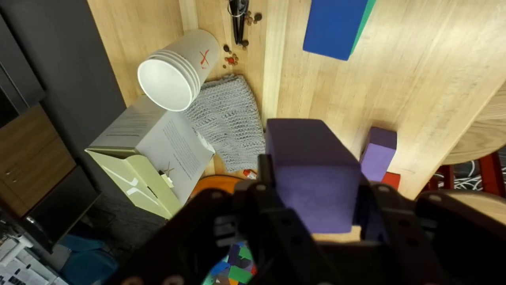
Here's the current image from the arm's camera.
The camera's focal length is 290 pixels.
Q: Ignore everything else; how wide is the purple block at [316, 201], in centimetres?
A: Best guess: 4.0 centimetres.
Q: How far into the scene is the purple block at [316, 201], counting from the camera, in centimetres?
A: Close to 13.1 centimetres.
